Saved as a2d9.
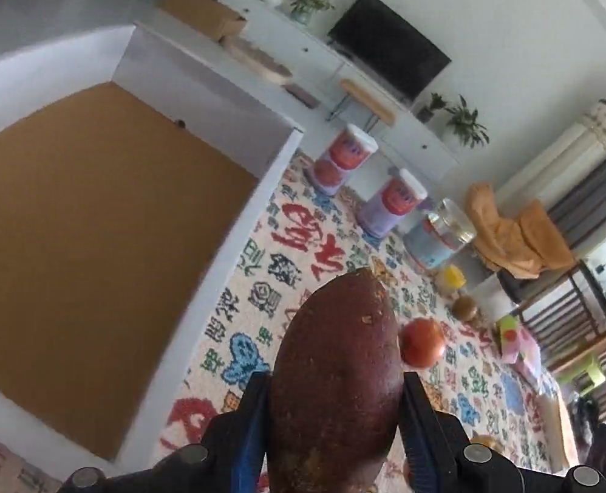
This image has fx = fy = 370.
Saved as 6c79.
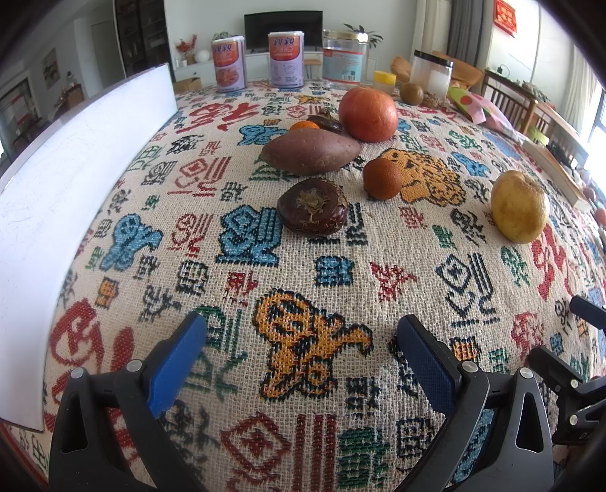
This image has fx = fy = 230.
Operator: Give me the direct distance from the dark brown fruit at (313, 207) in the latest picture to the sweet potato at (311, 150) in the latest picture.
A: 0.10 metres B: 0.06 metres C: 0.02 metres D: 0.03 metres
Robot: B: 0.06 metres
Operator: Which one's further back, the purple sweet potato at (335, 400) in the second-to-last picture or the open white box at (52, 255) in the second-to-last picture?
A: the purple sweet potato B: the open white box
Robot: B: the open white box
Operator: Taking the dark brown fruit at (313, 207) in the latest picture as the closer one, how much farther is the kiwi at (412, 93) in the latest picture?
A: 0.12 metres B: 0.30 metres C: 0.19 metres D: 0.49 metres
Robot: C: 0.19 metres
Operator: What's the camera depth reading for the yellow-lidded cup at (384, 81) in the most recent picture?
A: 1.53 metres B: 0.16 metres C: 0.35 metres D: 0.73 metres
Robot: C: 0.35 metres
